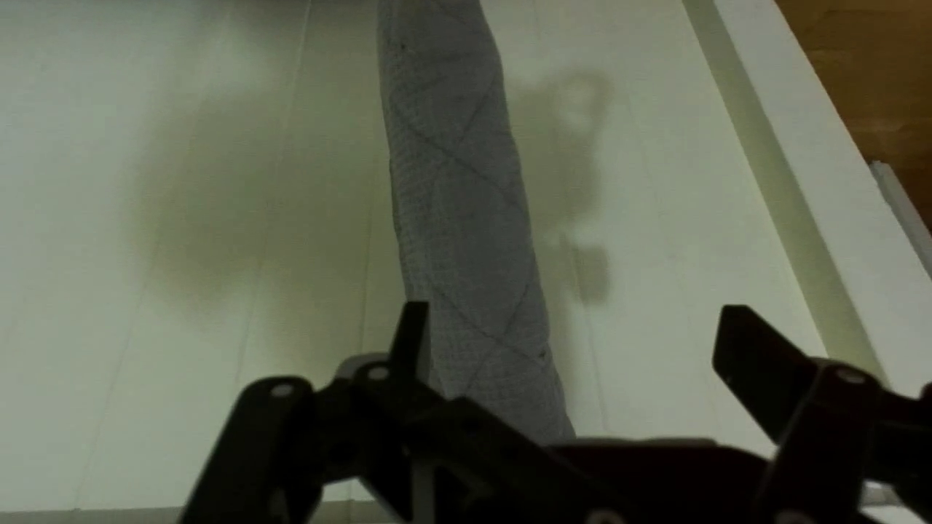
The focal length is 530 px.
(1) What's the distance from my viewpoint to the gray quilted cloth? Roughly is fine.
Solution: 0.20 m
